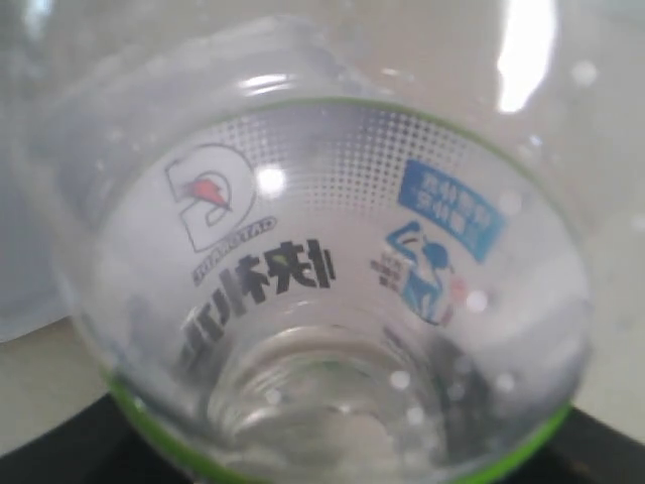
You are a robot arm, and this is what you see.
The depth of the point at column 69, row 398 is 23cm.
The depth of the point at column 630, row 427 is 20cm.
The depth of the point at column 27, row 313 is 26cm.
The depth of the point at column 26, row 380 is 24cm.
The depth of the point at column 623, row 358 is 22cm.
